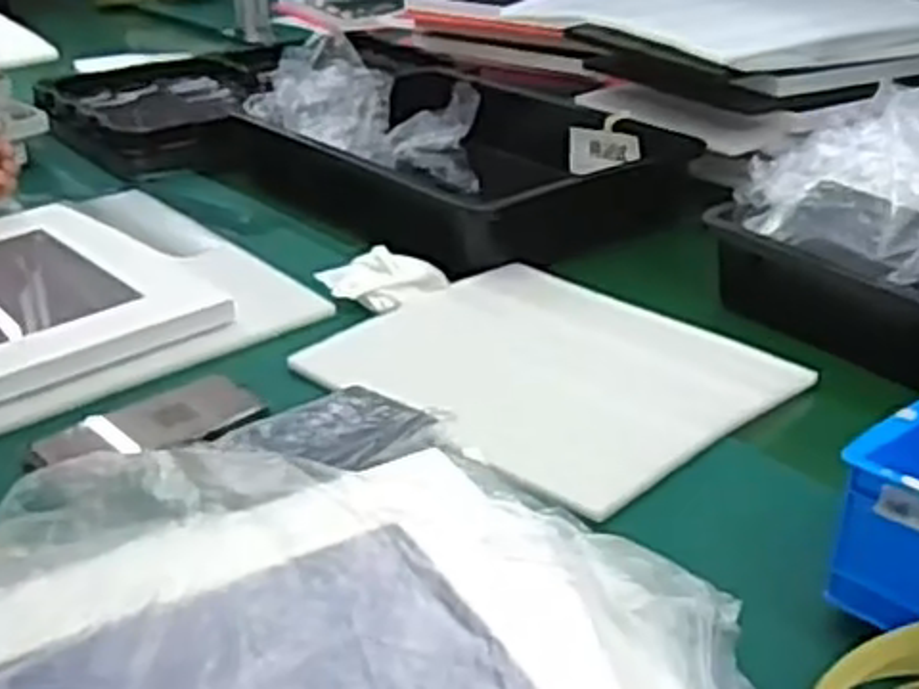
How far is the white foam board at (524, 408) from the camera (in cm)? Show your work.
Edges: (290, 358), (815, 382)
Physical size ≈ 37.9 cm
Size in the image = √((815 - 290)² + (382 - 358)²) = 526 px
Focal length ≈ 1180 px
Depth = focal length × physical size / size in the image = 1180 × 37.9 / 526 = 85.0 cm
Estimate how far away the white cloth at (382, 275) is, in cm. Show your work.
Edges: (314, 275), (449, 284)
Physical size ≈ 11.1 cm
Size in the image = √((449 - 314)² + (284 - 275)²) = 135 px
Depth = focal length × physical size / size in the image = 1180 × 11.1 / 135 = 97.0 cm
